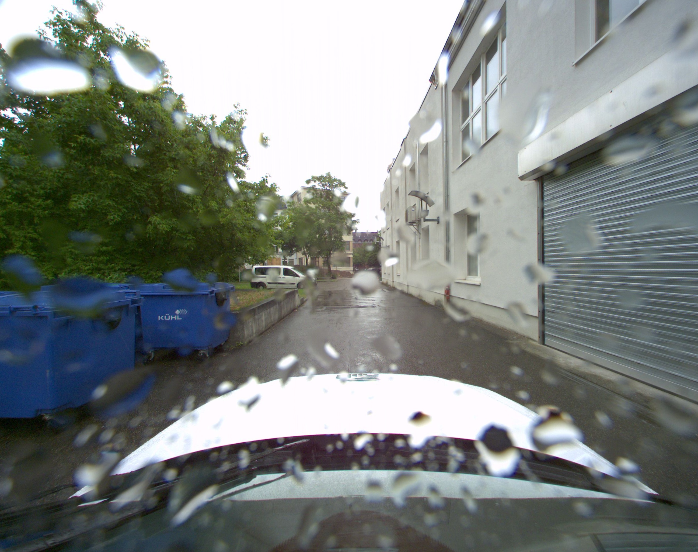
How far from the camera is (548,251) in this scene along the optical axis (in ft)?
15.7

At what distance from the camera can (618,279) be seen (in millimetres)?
3624

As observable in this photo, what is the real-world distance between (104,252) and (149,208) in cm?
168

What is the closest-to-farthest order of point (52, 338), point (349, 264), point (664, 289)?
1. point (52, 338)
2. point (664, 289)
3. point (349, 264)

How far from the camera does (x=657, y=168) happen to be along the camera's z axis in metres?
3.14

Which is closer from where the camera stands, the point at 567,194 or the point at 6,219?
the point at 567,194

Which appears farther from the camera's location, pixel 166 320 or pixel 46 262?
pixel 46 262

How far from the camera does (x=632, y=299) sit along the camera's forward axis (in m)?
3.44

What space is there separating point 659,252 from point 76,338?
21.4 ft

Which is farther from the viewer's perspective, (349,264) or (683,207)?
(349,264)

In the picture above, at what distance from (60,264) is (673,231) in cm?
1148

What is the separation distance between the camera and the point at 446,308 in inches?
377

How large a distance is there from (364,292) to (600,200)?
516 inches

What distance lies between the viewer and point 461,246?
9.11 meters

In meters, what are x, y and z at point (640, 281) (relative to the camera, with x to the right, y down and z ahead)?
(3.69, 0.09, 3.36)

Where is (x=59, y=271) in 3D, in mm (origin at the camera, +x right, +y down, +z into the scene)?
(-7172, -70, 6354)

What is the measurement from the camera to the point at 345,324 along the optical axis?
7.22 meters

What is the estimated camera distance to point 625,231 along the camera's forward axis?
352cm

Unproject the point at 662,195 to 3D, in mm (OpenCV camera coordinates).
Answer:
(3663, -919, 3099)

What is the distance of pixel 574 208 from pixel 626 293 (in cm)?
150

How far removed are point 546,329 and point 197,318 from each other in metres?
6.27

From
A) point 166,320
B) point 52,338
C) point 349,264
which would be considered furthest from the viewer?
point 349,264

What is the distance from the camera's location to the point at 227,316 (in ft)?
16.5
